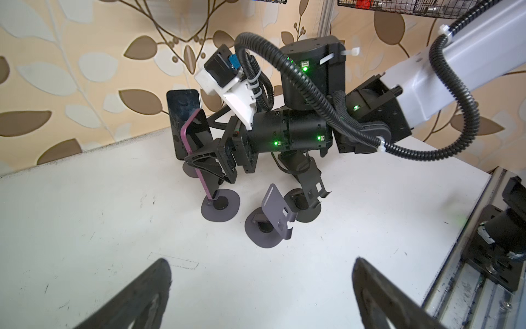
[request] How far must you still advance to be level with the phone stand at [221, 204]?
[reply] 259 mm
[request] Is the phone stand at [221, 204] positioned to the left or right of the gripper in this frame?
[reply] left
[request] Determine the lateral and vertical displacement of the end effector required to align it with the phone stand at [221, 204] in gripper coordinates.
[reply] left 86 mm, then down 165 mm
